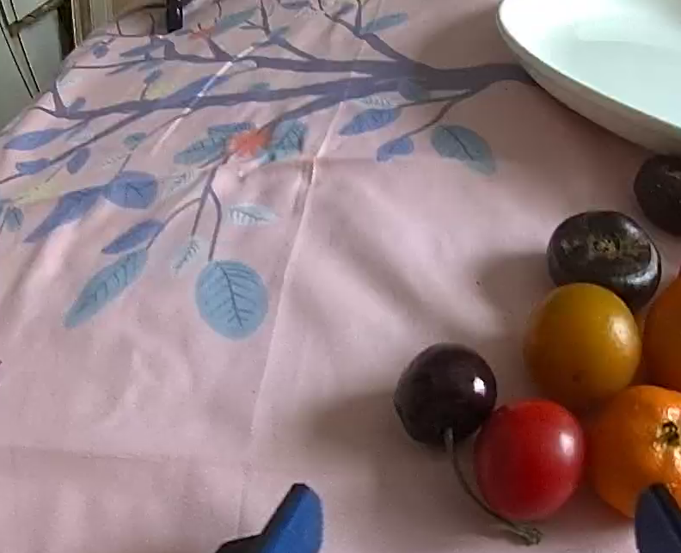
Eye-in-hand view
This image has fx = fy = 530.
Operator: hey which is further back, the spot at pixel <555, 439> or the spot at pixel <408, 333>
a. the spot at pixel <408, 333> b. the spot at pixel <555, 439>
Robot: a
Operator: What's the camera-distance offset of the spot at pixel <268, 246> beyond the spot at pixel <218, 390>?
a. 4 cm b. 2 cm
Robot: a
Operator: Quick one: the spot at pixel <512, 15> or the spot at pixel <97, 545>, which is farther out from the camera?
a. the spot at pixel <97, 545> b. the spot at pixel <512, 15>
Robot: b
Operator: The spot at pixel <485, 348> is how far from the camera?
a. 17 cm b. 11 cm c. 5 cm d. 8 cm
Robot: a
